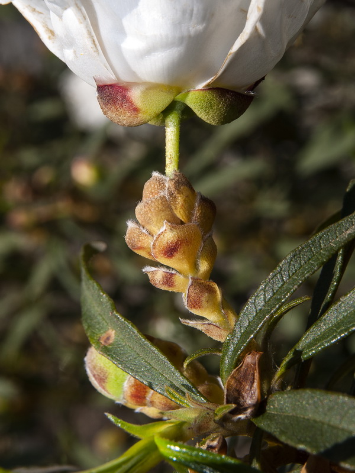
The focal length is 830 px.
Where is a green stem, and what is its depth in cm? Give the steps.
Position in the image: (173, 138)
Opposite edges: (169, 177), (176, 101)
Apparent size = √((176 - 169)² + (177 - 101)²) = 76 px
Physical size ≈ 1.1 cm
Depth = focal length · physical size / apparent size = 830 · 1.1 / 76 = 12.0 cm
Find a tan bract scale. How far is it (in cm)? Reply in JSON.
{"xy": [178, 247], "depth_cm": 11.7}
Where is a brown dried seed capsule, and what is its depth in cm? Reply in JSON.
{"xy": [245, 386], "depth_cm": 11.6}
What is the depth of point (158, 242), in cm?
11.8
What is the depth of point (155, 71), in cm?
11.6
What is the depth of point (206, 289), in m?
0.120
